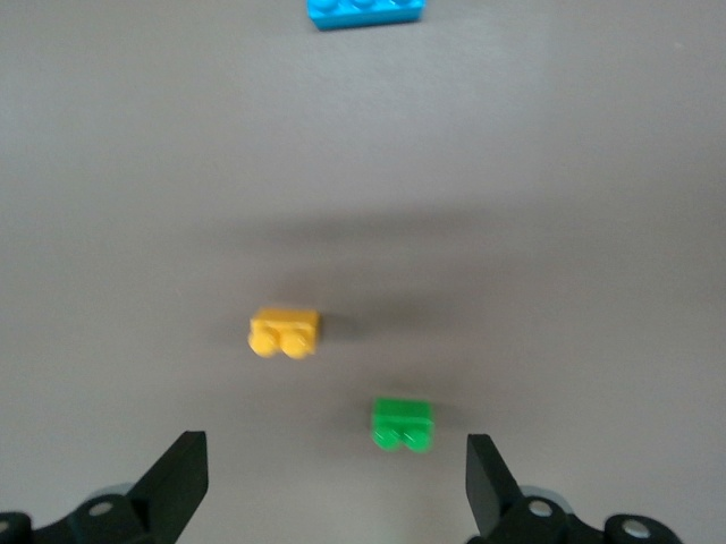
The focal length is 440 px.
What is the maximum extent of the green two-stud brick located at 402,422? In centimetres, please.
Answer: 6.7
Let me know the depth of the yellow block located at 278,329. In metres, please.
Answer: 0.445
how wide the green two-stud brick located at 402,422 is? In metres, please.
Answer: 0.047
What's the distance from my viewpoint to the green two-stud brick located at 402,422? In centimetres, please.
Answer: 47.2
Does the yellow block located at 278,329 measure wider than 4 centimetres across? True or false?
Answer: true
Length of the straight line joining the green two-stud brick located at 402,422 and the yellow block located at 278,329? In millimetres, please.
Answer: 166
